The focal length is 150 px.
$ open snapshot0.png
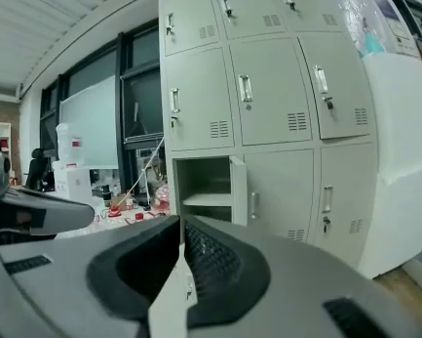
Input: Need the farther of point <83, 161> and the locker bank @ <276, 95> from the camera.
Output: Point <83, 161> is further away.
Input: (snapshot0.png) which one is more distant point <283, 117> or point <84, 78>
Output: I think point <84, 78>.
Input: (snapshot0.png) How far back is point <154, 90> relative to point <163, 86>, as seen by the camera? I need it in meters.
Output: About 0.832 meters.
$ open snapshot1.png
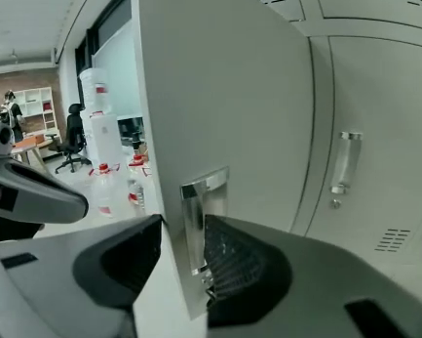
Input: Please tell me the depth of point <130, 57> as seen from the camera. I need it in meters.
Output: Looks like 1.218 meters.
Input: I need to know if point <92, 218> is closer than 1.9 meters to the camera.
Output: yes
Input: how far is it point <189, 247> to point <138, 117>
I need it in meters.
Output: Around 1.833 meters, point to point.
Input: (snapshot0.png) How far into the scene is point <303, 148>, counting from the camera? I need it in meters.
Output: The camera is 0.510 meters from point <303, 148>.
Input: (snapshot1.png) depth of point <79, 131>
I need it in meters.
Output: Around 1.832 meters.
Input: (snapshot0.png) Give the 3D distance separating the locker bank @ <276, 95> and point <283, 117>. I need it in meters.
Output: About 0.086 meters, straight-line.
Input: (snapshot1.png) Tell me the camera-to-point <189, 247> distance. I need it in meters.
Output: Roughly 0.125 meters from the viewpoint.
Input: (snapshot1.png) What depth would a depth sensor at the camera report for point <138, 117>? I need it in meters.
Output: 1.589 meters or so.
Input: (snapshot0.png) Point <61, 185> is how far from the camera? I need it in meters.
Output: About 1.021 meters.
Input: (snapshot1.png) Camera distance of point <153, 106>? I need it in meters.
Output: It's 0.080 meters away.
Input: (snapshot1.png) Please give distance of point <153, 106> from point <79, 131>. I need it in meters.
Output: Around 2.845 meters.
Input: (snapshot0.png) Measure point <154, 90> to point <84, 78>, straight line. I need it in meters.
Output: Estimated: 1.491 meters.
